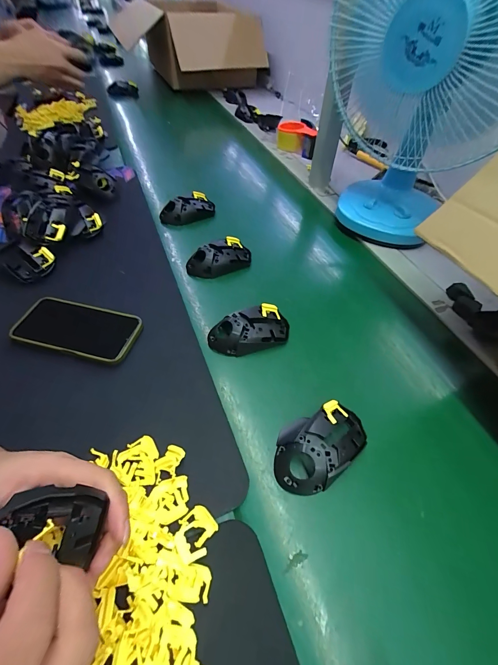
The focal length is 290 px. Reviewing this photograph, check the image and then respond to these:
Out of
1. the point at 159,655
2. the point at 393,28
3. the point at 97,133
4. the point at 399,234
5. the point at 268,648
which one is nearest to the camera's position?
the point at 159,655

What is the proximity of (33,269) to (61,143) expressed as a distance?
424 mm

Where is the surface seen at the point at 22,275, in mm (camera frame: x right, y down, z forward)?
(-357, -90, 463)

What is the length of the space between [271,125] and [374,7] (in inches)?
22.22

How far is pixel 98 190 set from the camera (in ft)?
1.945

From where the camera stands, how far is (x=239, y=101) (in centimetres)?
102.3

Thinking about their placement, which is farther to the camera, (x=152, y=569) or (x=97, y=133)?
(x=97, y=133)

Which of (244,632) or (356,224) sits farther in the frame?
(356,224)

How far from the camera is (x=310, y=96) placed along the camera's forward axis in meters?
1.031

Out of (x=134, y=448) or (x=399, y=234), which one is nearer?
(x=134, y=448)

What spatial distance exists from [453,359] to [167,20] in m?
1.269

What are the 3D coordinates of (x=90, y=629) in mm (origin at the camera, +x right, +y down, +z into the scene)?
(-74, 138, 137)

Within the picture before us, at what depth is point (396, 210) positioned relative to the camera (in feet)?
1.923

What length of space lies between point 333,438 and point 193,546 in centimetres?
17.2

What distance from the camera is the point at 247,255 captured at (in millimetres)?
528

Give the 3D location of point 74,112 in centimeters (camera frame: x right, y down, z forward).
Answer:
(-54.5, -68.7, 91.8)

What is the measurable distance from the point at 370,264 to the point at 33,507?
601 mm

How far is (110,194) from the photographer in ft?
1.978

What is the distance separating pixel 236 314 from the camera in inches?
16.72

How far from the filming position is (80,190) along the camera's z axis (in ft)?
1.952

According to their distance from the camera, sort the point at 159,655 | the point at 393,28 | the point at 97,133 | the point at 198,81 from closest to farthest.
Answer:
1. the point at 159,655
2. the point at 393,28
3. the point at 97,133
4. the point at 198,81

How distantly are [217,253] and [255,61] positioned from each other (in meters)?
1.002

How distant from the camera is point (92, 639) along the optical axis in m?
0.135
